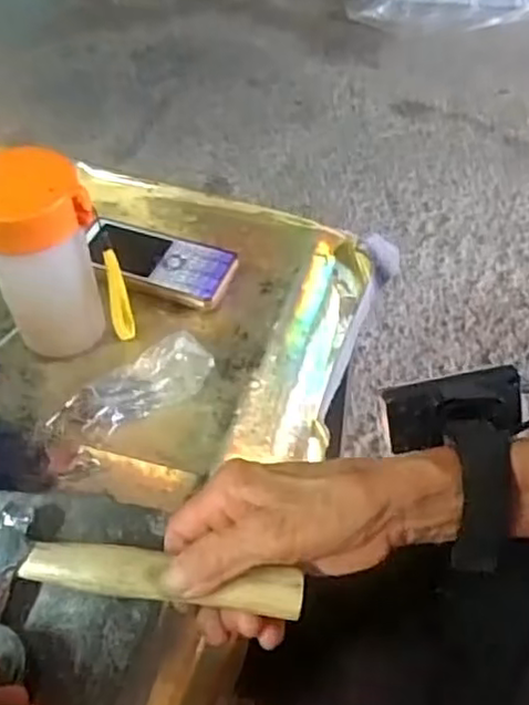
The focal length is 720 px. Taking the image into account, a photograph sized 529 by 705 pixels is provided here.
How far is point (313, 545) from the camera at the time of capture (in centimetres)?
30.2

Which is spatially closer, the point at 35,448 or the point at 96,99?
the point at 35,448

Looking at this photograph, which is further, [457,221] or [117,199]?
[457,221]

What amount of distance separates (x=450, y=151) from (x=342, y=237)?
111.3cm

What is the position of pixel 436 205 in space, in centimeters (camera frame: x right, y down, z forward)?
(34.6, -29.5, 146.9)

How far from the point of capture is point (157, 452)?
458 mm

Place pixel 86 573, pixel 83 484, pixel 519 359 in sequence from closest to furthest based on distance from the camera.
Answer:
pixel 86 573, pixel 83 484, pixel 519 359

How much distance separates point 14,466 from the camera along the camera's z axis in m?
0.448

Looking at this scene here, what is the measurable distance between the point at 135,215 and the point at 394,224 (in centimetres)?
91.7

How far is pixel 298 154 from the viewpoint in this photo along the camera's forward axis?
5.217ft

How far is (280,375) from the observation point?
501 mm

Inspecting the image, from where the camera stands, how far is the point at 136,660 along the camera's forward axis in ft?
1.073

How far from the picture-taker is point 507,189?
1.504m

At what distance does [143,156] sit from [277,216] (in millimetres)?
1048

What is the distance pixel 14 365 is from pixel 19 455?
7.9 centimetres

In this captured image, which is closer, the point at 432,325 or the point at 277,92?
the point at 432,325

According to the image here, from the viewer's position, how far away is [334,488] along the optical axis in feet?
1.005

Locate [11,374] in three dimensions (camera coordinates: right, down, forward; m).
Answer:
(-0.174, 0.016, 0.498)

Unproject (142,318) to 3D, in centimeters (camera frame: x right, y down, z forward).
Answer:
(-9.0, -2.5, 53.3)

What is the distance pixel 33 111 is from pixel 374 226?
0.831 m

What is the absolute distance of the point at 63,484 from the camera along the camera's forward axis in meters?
0.443

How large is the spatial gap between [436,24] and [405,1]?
10.9cm

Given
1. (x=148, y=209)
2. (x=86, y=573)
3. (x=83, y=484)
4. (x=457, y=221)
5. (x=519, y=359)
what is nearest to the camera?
(x=86, y=573)
